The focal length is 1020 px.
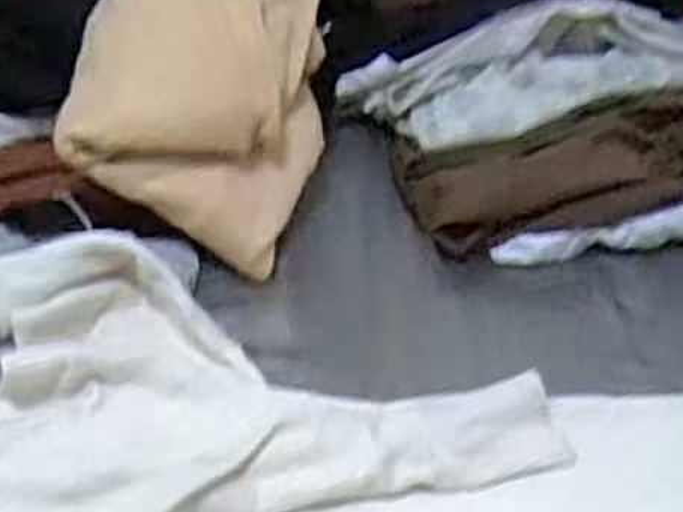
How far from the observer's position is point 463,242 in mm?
727

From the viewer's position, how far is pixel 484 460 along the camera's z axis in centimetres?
55.5

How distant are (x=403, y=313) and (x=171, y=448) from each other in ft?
0.649

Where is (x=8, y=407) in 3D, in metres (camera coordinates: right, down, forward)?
(-0.188, 0.086, 0.581)

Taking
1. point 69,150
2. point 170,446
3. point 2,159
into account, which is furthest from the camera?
point 2,159

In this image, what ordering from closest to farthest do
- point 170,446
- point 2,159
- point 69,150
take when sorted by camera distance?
point 170,446 < point 69,150 < point 2,159

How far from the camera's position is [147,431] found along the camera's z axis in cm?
55.7

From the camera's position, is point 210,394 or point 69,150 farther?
point 69,150

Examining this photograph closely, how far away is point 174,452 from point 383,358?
0.160 metres

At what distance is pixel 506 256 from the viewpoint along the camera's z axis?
71.9 cm

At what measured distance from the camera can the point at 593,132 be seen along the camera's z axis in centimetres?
74.5

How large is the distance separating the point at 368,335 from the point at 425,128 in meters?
0.195

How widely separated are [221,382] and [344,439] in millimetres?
81

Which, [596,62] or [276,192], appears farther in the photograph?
[596,62]

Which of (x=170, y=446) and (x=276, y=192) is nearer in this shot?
(x=170, y=446)

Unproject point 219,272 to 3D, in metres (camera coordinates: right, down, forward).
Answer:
(-0.081, 0.011, 0.685)

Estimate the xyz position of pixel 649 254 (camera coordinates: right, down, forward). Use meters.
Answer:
(0.219, -0.001, 0.723)

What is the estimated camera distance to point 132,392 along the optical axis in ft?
1.912

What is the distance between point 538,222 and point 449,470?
24.6cm

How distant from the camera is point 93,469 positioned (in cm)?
53.3

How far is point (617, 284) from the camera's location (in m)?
0.708

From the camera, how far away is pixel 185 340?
1.989 feet

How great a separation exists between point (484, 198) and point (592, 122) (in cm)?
9.9
